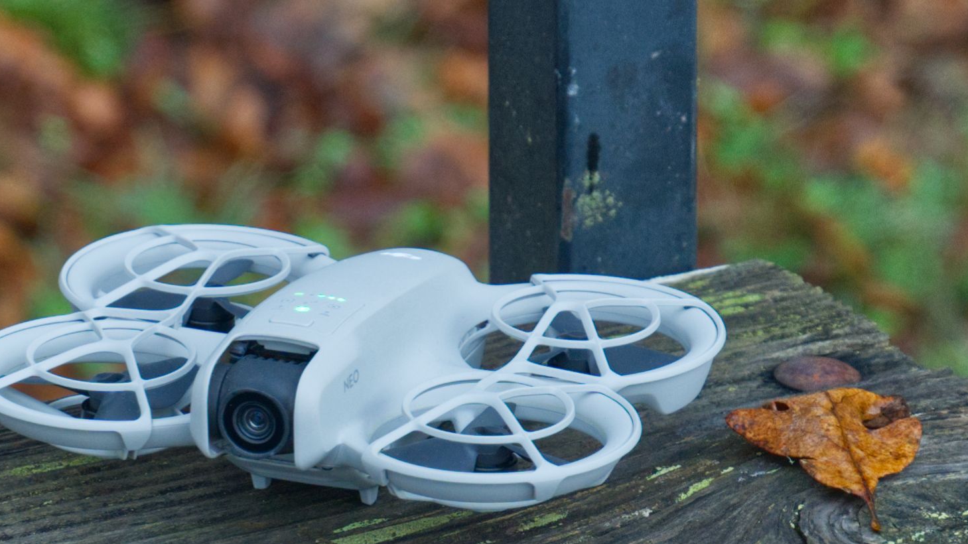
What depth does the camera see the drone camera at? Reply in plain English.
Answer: Looking through the camera, the drone camera is about 45.0 cm away.
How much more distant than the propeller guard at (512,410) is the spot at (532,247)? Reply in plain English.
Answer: Along the optical axis, the spot at (532,247) is offset behind the propeller guard at (512,410) by 13.9 cm.
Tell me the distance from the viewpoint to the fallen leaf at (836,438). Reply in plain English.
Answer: The camera is separated from the fallen leaf at (836,438) by 48.6 cm.
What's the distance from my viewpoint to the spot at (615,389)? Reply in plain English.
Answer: The range from the camera to the spot at (615,389) is 46.1 cm.
